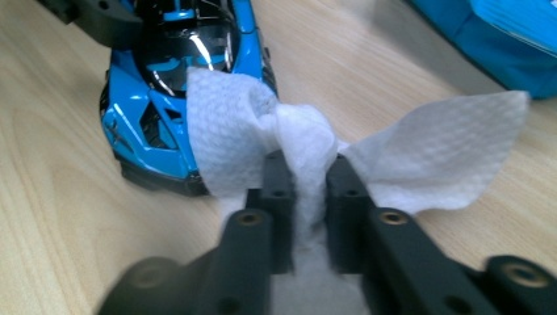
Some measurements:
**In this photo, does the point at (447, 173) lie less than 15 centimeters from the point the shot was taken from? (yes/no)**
Yes.

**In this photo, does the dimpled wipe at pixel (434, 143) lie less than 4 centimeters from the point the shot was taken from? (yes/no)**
No.

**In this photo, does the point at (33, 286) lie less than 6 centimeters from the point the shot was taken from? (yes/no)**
No.

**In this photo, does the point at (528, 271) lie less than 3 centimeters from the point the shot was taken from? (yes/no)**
No.

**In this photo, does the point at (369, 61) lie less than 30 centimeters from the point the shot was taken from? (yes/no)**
Yes.

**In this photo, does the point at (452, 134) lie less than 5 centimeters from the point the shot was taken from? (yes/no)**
No.

